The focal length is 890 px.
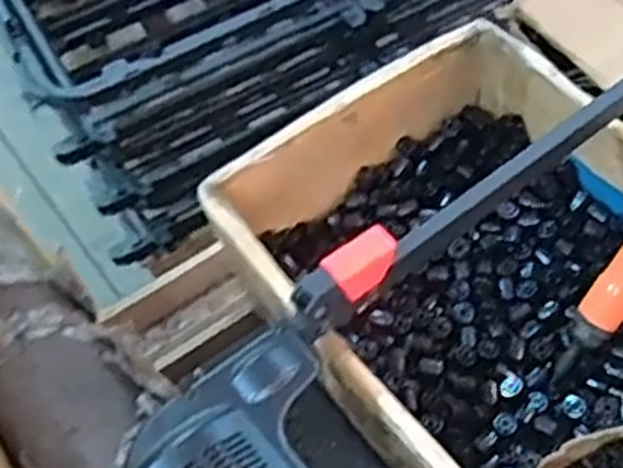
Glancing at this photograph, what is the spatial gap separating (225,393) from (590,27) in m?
0.566

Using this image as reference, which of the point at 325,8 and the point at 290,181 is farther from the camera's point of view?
the point at 325,8

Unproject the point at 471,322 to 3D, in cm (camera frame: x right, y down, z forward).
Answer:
(15.5, 8.5, 84.9)

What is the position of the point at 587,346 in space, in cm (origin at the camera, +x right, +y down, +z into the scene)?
(25.6, 10.3, 79.7)

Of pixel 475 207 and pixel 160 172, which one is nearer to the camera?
pixel 475 207

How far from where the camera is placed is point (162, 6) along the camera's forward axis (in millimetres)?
2032

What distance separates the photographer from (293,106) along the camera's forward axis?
175.0 centimetres

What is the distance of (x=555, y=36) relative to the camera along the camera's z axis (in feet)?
3.038

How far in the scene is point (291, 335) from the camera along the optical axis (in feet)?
2.177

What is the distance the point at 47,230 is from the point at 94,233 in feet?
0.306

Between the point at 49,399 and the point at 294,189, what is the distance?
28.8 cm

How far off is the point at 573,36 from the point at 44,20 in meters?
1.308

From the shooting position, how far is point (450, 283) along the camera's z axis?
0.869 metres

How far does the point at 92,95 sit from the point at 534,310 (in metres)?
0.878

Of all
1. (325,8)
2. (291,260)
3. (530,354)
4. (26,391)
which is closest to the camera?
(26,391)

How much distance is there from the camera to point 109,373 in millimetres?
733

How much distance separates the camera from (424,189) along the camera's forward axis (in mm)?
908

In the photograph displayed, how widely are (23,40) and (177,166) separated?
30.1 cm

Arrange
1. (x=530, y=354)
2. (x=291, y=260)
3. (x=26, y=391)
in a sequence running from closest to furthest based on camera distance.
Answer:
(x=26, y=391)
(x=530, y=354)
(x=291, y=260)

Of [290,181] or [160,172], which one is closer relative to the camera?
[290,181]

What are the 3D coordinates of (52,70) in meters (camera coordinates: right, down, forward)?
(-0.408, -0.260, 1.564)

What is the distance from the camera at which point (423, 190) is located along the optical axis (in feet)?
2.975

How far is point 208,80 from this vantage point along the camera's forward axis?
1626mm
